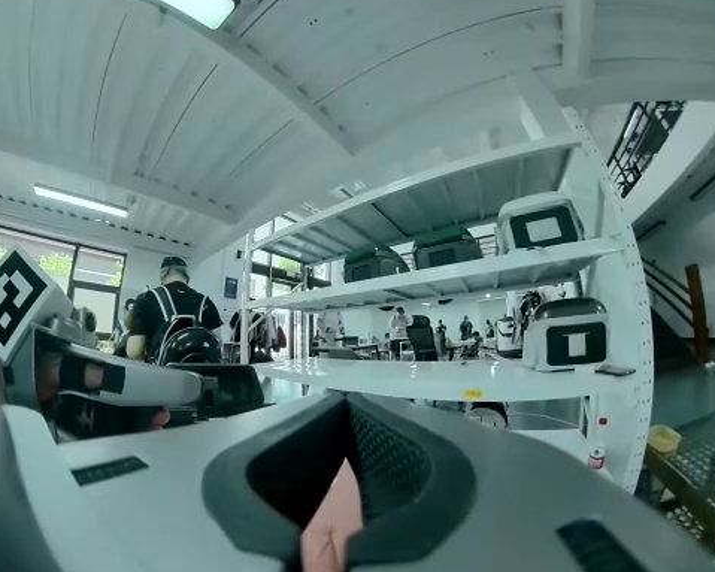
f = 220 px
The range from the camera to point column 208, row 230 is 3.28 metres.
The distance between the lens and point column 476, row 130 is 1.40 metres.
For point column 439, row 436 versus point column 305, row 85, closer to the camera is point column 439, row 436.
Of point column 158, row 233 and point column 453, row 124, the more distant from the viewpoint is point column 158, row 233.
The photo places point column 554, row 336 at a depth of 0.66 metres.
